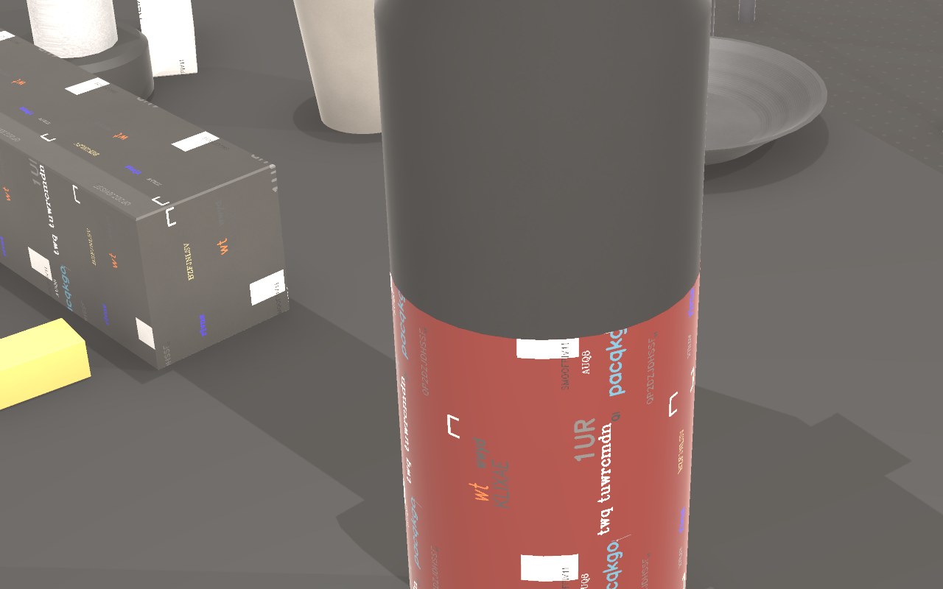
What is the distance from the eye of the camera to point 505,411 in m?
0.451

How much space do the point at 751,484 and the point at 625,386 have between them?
20.2 cm

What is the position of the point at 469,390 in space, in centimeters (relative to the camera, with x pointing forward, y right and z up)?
(45.2, -0.1, -2.6)

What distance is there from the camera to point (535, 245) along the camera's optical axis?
16.66 inches

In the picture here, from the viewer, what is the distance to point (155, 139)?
74.6 centimetres

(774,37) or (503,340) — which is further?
(774,37)

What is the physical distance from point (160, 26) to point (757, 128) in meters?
0.354

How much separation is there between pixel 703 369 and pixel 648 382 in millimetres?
255

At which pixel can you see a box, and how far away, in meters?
(132, 210), 0.686 meters

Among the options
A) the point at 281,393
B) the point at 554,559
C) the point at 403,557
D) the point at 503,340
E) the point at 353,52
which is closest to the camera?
the point at 503,340

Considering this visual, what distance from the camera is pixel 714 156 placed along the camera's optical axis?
855 mm

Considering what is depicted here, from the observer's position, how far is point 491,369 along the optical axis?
445 millimetres

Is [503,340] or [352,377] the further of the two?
[352,377]

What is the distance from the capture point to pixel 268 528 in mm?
621

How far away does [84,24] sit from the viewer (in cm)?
92.9

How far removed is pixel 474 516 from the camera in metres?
0.474

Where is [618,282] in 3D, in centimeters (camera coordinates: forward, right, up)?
(43.3, 3.8, 0.3)

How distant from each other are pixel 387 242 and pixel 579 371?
0.377m
